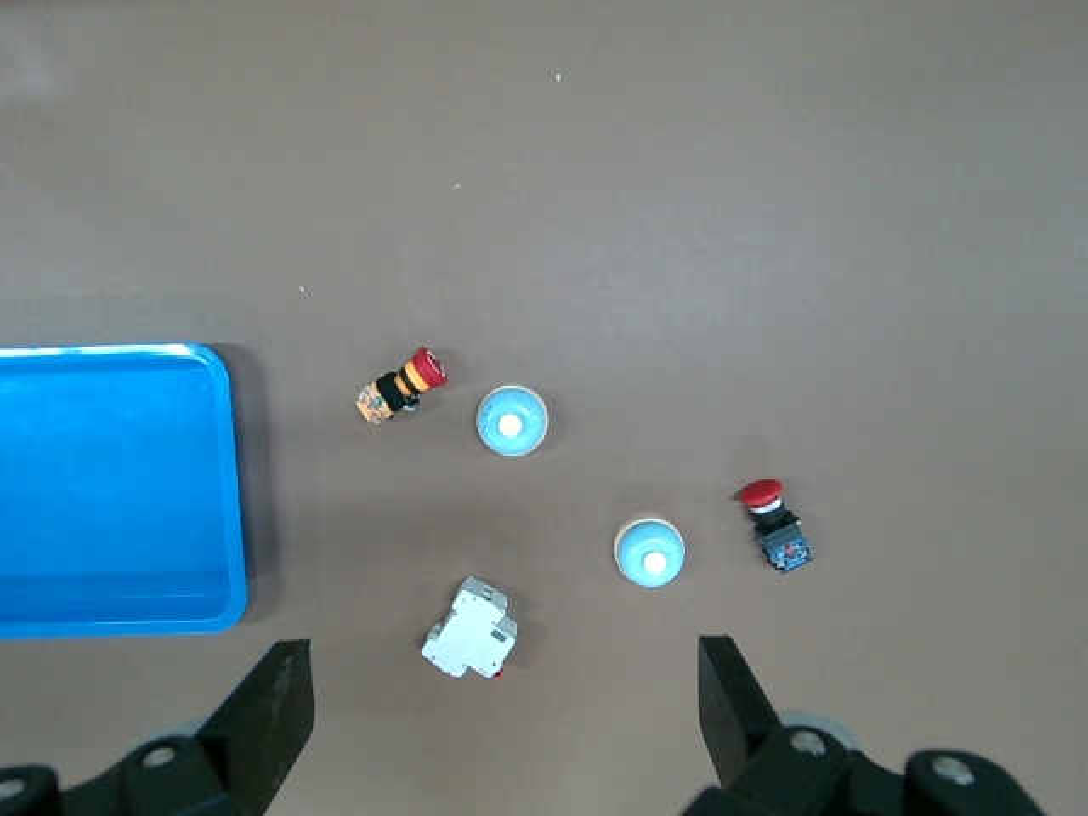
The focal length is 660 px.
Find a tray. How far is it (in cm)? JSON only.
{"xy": [119, 468], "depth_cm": 60.6}
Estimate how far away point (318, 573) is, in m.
0.616
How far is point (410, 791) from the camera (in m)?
0.640
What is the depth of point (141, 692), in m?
0.633
